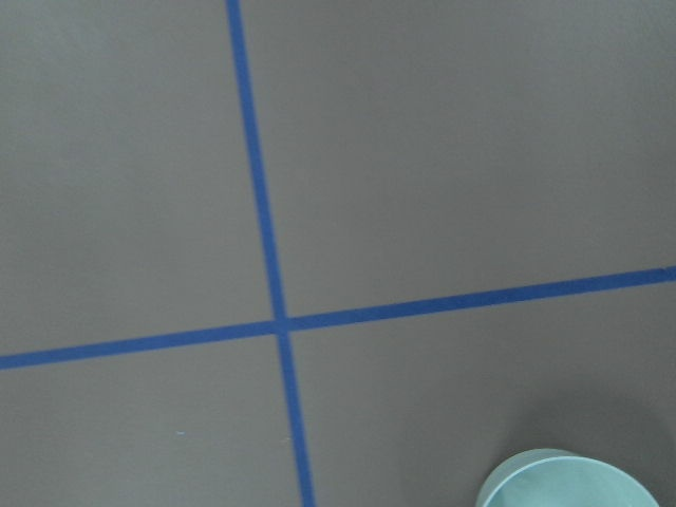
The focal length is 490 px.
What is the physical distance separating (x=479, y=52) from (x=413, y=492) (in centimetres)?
31.2

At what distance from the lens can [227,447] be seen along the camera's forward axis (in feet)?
1.154

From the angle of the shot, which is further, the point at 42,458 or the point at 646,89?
the point at 42,458

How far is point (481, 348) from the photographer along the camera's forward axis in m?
0.341

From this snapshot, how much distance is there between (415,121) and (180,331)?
8.85 inches

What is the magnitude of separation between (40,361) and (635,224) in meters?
0.435

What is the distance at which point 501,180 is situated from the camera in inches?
13.42

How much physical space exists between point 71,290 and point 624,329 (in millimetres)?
394

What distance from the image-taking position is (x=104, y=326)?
14.07 inches

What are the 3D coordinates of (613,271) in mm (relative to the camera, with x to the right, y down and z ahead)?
(189, 11, 336)

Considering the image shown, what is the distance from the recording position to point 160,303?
0.355 m

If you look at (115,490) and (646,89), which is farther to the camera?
(115,490)

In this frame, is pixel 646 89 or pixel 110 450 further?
pixel 110 450

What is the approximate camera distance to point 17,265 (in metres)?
0.362

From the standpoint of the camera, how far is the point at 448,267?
34.3 centimetres

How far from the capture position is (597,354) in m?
0.337

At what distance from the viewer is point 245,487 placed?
351 millimetres

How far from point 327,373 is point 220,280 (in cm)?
10.2

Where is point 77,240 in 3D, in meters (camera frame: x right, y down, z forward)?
(-0.191, -0.011, 0.359)

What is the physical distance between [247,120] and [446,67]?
145 mm

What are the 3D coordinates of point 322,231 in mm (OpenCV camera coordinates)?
(-11, -17, 348)
